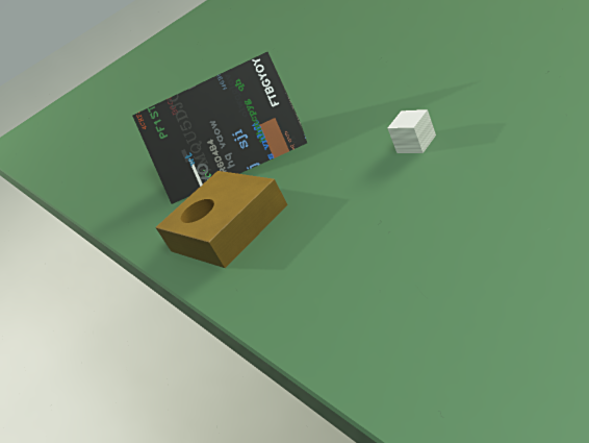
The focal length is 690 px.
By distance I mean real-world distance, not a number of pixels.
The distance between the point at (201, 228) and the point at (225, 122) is 0.16 meters.
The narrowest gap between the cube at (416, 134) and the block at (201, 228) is 0.11 meters.
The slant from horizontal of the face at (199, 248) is 90°.
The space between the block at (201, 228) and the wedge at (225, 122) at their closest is 0.03 meters.
